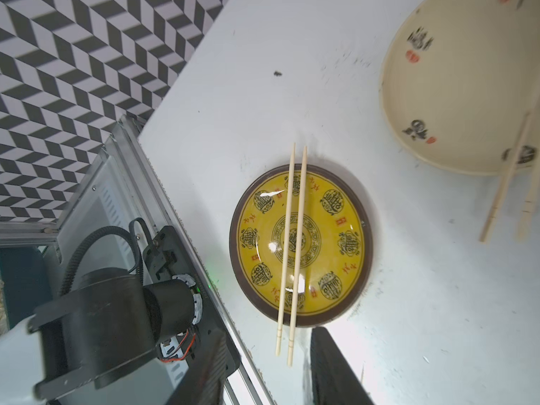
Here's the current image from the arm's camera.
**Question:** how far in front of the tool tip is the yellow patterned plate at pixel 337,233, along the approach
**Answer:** 5.3 inches

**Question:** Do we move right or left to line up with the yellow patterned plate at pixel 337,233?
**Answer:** right

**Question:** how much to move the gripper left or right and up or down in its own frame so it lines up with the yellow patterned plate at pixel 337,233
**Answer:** 3.2 inches to the right, then 1.5 inches down

